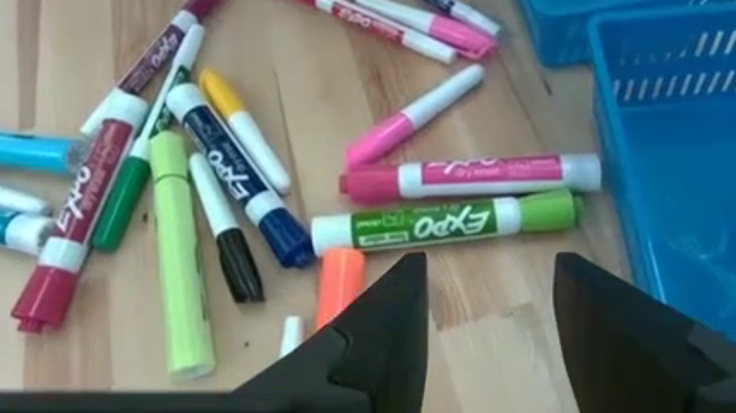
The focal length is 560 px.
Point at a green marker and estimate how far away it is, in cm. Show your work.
Location: (464, 221)
Opposite edges: (312, 237), (578, 208)
Span in pixels = √((578 − 312)² + (237 − 208)²) = 268 px
Real span ≈ 11.8 cm
Distance = focal length × real span ÷ span in pixels = 560 × 11.8 ÷ 268 = 24.7 cm
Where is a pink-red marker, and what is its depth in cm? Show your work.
Location: (45, 300)
Opposite edges: (30, 331), (139, 98)
Span in pixels = √((139 − 30)² + (331 − 98)²) = 257 px
Real span ≈ 12.0 cm
Distance = focal length × real span ÷ span in pixels = 560 × 12.0 ÷ 257 = 26.1 cm
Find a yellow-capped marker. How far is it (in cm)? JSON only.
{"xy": [223, 98], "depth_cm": 29.0}
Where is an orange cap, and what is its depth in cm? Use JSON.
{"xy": [342, 261], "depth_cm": 24.1}
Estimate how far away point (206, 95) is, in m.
0.30
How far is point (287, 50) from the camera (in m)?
0.32
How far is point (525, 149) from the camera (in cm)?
27.9
